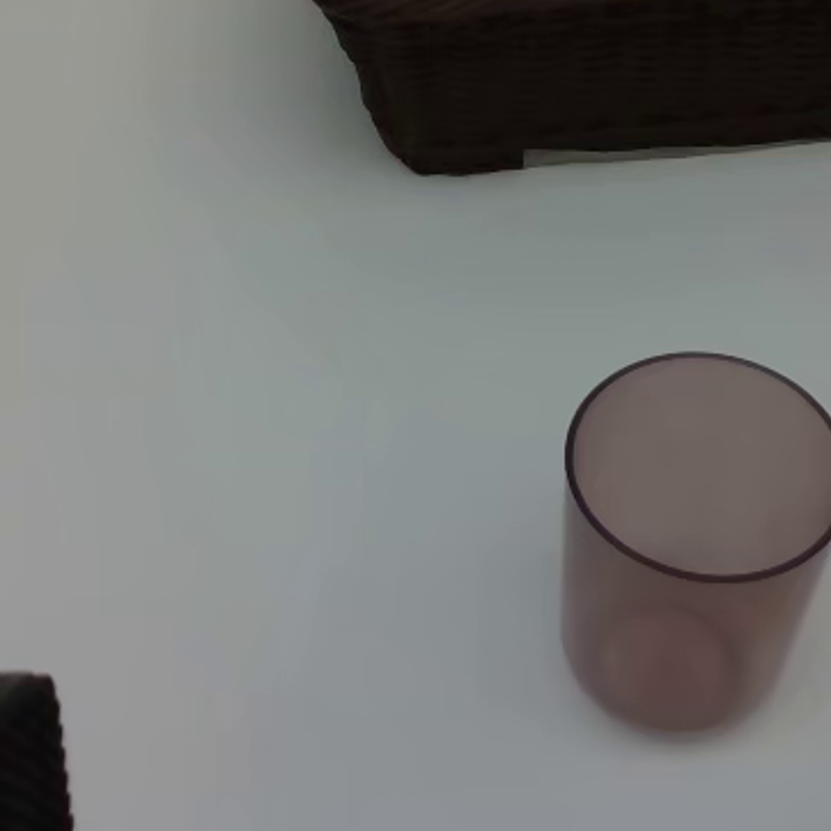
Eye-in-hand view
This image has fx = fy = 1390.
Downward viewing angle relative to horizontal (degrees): 52 deg
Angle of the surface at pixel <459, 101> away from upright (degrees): 11 deg
